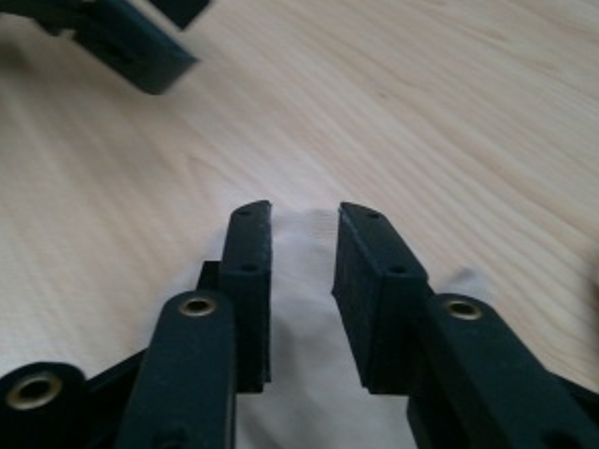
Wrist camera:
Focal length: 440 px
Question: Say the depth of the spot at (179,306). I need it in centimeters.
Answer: 7

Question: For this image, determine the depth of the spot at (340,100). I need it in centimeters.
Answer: 22

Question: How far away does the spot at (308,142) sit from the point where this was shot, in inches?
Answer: 8

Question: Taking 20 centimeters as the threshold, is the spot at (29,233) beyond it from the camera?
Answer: No

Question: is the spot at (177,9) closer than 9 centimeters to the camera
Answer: No

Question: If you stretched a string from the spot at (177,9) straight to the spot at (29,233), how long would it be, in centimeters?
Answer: 12

